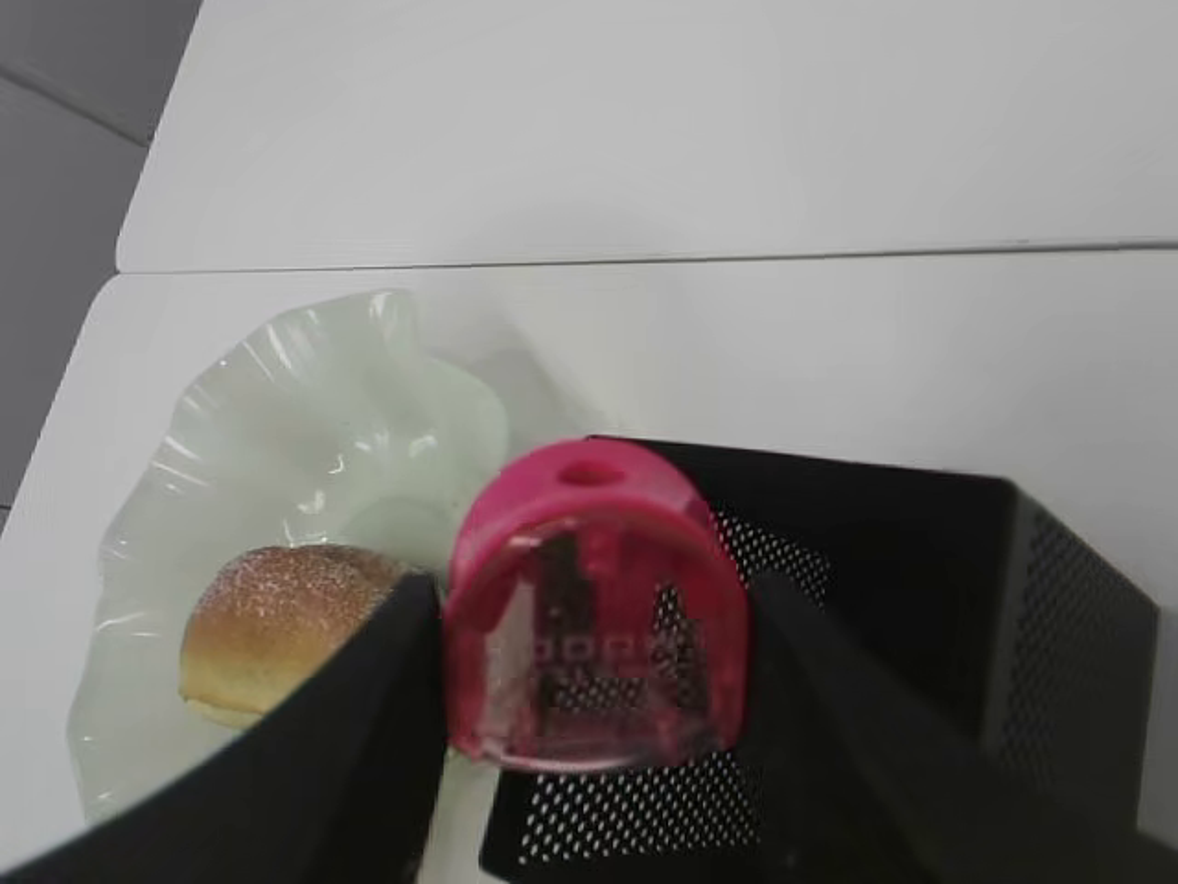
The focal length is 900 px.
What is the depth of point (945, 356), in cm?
23.7
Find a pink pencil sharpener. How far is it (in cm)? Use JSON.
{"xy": [588, 612], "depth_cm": 10.3}
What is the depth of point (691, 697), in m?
0.109
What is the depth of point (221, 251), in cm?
53.2
